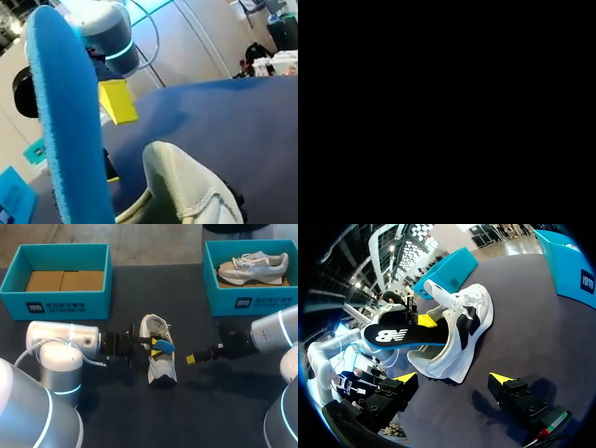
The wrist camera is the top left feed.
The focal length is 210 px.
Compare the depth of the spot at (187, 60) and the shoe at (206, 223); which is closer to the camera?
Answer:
shoe at (206, 223)
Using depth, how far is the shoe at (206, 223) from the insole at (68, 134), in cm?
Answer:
7.7
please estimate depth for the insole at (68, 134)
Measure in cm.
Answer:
8.3
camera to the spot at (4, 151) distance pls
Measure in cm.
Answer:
198.2
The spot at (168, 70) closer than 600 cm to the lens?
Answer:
yes
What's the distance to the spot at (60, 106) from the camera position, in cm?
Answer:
8.1
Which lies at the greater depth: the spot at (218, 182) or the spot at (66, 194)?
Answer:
spot at (218, 182)
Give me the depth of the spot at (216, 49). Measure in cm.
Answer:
185.2
